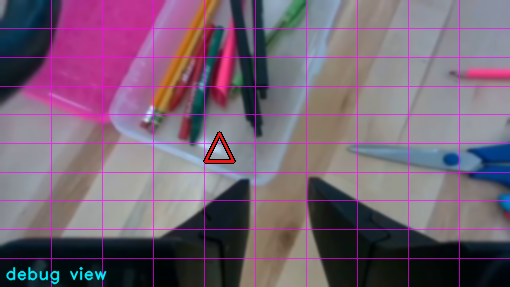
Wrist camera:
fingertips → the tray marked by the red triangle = 116 millimeters
